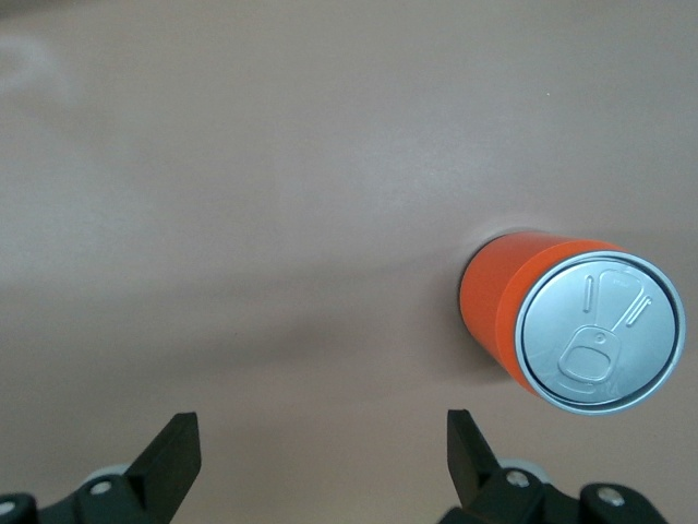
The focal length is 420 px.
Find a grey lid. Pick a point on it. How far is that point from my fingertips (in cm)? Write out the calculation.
Where the fingertips would meet: pixel (323, 417), depth ≈ 16.4 cm
Grey lid: pixel (602, 322), depth ≈ 40.6 cm
Forward = object depth - fingertip depth = 40.6 - 16.4 = 24.2 cm
Right of the fingertips ≈ 25.4 cm
Down from the fingertips ≈ -0.3 cm
Distance = √(forward² + right² + down²) = √(24.2² + 25.4² + (-0.3)²) = 35.1 cm
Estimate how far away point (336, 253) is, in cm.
61.2
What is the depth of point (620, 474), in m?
0.646
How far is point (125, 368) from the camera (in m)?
0.643
